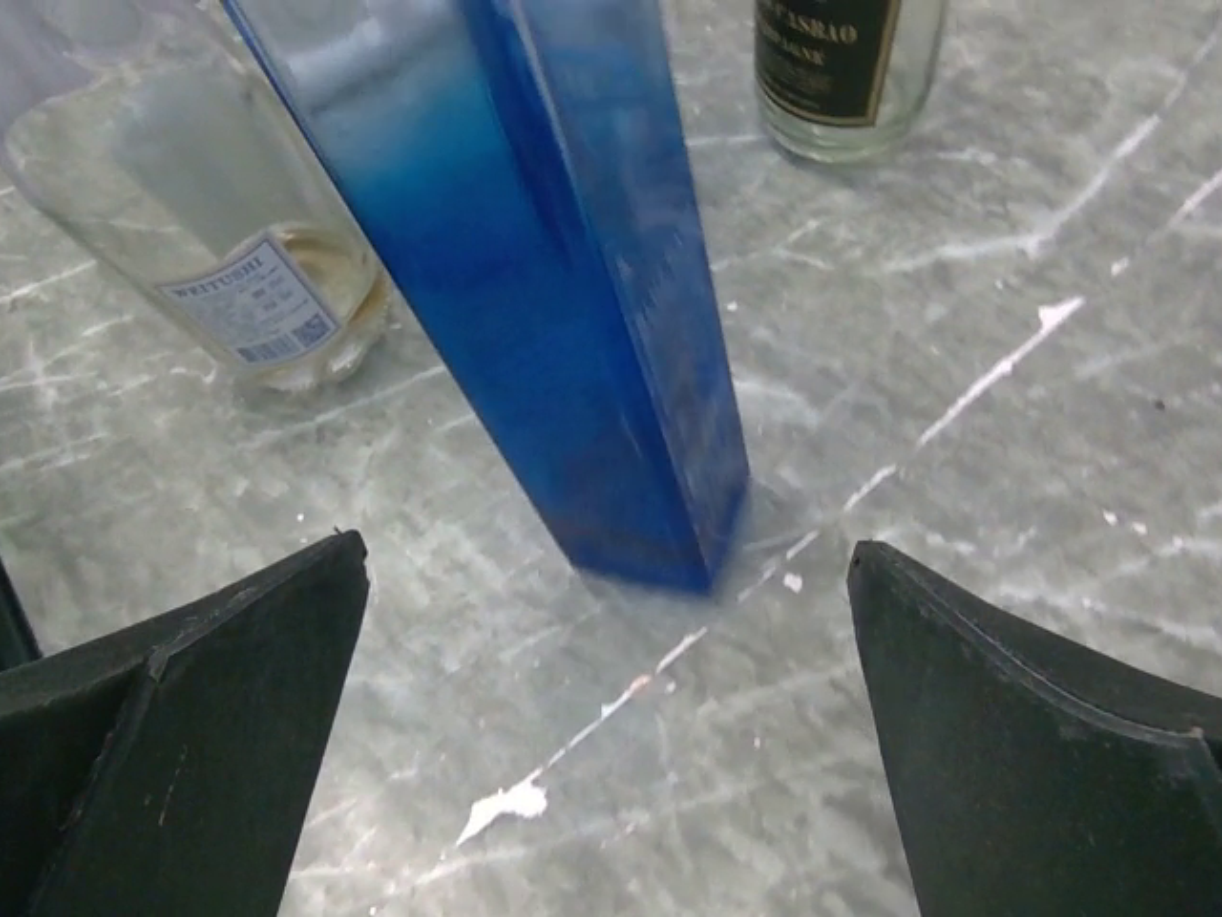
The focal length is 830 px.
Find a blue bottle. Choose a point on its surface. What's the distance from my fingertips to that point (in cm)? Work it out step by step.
Where the fingertips would meet: pixel (603, 559), depth: about 14.9 cm
Blue bottle: pixel (482, 109), depth: about 13.8 cm
Forward = object depth - fingertip depth = 13.8 - 14.9 = -1.1 cm
Right of the fingertips: about -2.0 cm
Down from the fingertips: about -7.6 cm
Straight-line distance = sqrt(forward^2 + right^2 + down^2) = sqrt((-1.1)^2 + (-2.0)^2 + (-7.6)^2) = 7.9 cm
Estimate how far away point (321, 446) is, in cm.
36.9
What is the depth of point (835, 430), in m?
0.341
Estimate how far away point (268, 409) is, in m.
0.381
